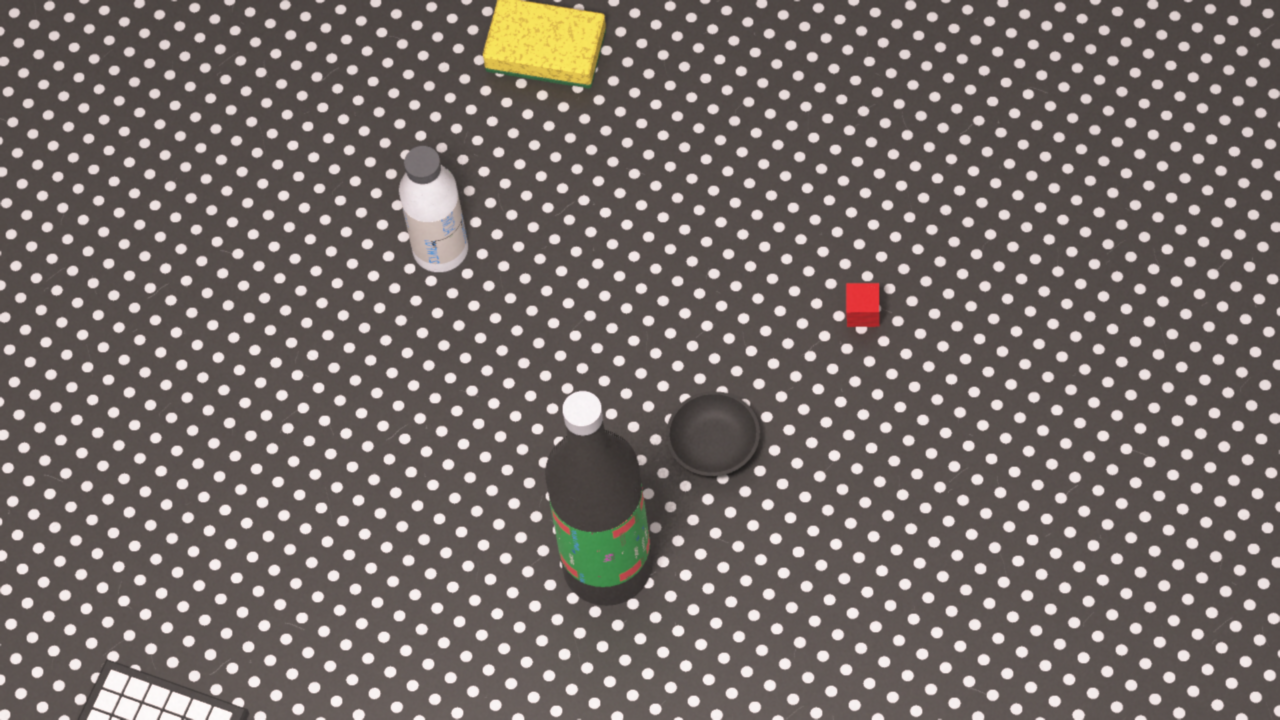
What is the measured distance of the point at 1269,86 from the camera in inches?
149.62

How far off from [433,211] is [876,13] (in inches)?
18.42

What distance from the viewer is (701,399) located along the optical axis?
3678mm

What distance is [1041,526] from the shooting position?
362.5 cm

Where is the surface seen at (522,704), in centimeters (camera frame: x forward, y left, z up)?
(358.1, 9.8, -28.6)

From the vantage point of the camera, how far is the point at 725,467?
12.002 ft

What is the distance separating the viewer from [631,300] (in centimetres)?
374.3

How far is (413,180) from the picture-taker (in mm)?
3643

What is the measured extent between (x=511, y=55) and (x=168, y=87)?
312mm

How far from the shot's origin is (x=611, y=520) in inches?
136.54

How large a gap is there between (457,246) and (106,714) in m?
0.511

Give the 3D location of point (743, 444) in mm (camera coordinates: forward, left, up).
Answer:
(3669, -88, -72)

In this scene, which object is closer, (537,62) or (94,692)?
(94,692)

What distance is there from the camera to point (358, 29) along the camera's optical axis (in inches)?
152.84

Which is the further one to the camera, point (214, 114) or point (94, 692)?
point (214, 114)

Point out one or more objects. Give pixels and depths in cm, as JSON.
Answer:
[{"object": "bowl", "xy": [712, 433], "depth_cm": 367.7}, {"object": "sponge", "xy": [544, 42], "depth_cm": 383.2}]

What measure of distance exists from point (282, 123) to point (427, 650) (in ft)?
1.740
